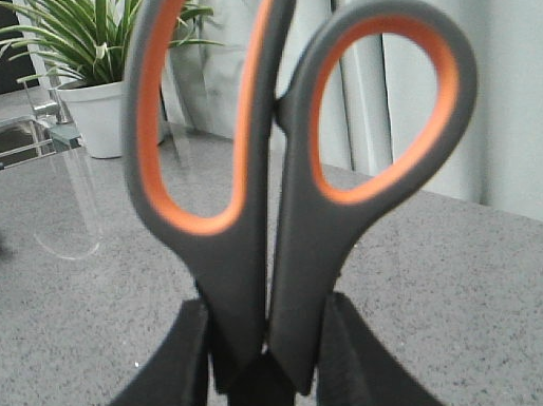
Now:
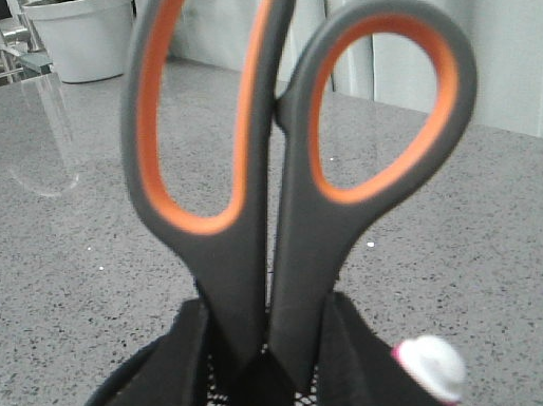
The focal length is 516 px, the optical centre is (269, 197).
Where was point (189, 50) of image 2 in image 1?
[213, 125]
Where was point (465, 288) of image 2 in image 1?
[497, 395]
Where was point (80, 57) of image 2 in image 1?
[109, 135]
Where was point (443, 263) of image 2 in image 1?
[473, 366]
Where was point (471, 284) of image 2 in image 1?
[503, 391]
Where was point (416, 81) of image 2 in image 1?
hidden
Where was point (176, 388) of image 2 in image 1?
on the gripper
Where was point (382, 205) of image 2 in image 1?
on the gripper
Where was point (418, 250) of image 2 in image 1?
[448, 351]
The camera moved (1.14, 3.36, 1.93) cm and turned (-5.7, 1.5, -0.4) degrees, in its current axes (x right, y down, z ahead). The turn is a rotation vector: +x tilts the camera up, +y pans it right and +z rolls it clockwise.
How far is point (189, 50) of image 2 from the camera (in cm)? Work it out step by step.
Same point in image 1: (213, 125)
Lens distortion: small
With the camera's turn undone = (213, 125) rotated by (5.7, -1.5, 0.4) degrees = (199, 71)
Disparity in y = 71 − 50 = 21 px
Pixels from centre = 71 − 197 = -126 px
Depth = (focal length × move down − pixels from centre × move ahead) / disparity = (516 × 3.36 − (-126) × 1.93) / 21 = (1733.76 − (-243.18)) / 21 = 1976.94 / 21 = 94.1 cm
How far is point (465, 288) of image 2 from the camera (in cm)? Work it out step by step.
Same point in image 1: (497, 395)
Lens distortion: small
With the camera's turn undone = (497, 395) rotated by (5.7, -1.5, 0.4) degrees = (473, 338)
Disparity in y = 338 − 288 = 50 px
Pixels from centre = 338 − 197 = 141 px
Depth = (focal length × move down − pixels from centre × move ahead) / disparity = (516 × 3.36 − 141 × 1.93) / 50 = (1733.76 − 272.13) / 50 = 1461.63 / 50 = 29.2 cm
